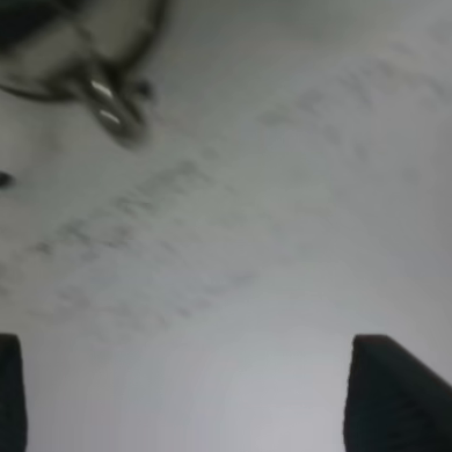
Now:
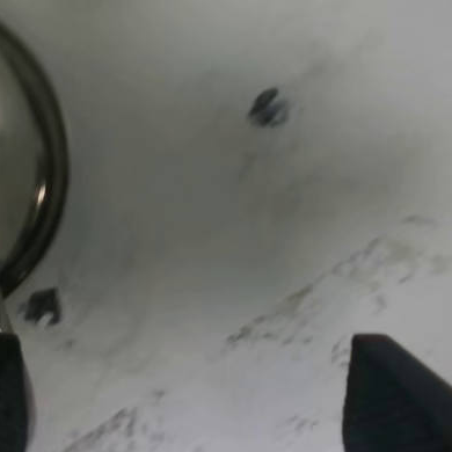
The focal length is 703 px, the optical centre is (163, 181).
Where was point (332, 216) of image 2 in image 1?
[338, 40]
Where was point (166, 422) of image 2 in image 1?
[214, 169]
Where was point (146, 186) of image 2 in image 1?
[214, 12]
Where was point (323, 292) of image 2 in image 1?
[327, 92]
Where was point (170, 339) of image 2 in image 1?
[222, 116]
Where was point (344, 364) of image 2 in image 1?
[335, 140]
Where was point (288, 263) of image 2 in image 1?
[305, 71]
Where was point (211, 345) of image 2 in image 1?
[248, 122]
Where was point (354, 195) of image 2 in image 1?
[355, 26]
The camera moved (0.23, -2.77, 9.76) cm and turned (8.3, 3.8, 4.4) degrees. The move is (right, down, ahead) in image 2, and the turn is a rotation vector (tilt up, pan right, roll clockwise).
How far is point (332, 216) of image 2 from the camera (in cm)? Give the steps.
Match in image 1: (338, 40)
Lens distortion: small
Corrected for the turn = (338, 40) rotated by (-8.3, -3.8, -4.4) degrees = (279, 134)
Disparity in y = 134 - 216 = -82 px
Pixels from centre = 134 - 181 = -47 px
Depth = (focal length * move down - pixels from centre * move ahead) / disparity = (703 * (-2.77) - (-47) * 9.76) / (-82) = (-1947.31 - (-458.72)) / (-82) = -1488.59 / (-82) = 18.2 cm
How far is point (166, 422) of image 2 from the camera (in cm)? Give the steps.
Match in image 1: (214, 169)
Lens distortion: small
Corrected for the turn = (214, 169) rotated by (-8.3, -3.8, -4.4) degrees = (170, 269)
Disparity in y = 269 - 422 = -153 px
Pixels from centre = 269 - 181 = 88 px
Depth = (focal length * move down - pixels from centre * move ahead) / disparity = (703 * (-2.77) - 88 * 9.76) / (-153) = (-1947.31 - 858.88) / (-153) = -2806.19 / (-153) = 18.3 cm
